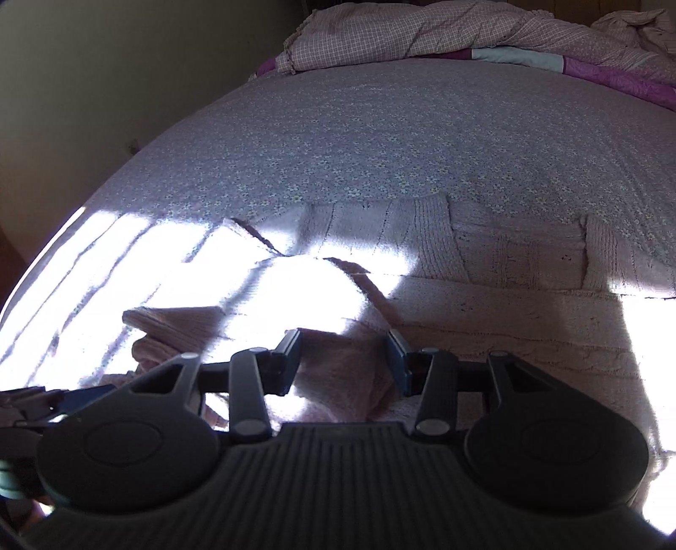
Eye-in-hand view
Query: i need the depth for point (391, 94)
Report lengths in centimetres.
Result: around 52.4 centimeters
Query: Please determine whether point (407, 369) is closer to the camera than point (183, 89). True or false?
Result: true
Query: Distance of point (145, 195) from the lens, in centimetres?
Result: around 43.8 centimeters
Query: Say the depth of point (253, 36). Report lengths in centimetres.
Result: around 188.8 centimeters
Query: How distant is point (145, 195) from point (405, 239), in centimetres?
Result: around 43.3 centimeters
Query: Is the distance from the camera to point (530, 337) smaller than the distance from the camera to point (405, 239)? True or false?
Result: true
